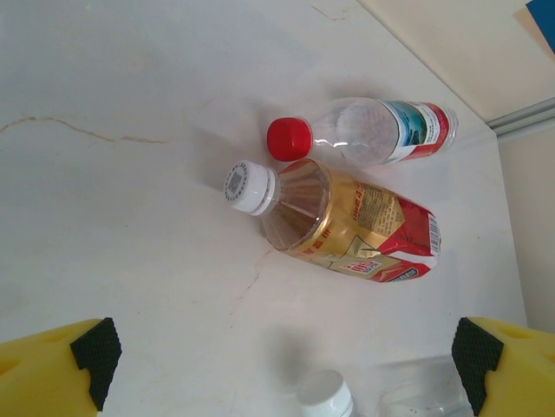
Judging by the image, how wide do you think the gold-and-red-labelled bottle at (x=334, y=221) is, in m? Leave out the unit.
0.07

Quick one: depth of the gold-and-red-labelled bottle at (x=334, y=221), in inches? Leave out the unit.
8

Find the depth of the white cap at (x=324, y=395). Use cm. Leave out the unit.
20

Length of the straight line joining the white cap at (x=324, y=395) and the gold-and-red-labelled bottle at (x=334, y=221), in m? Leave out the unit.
0.10

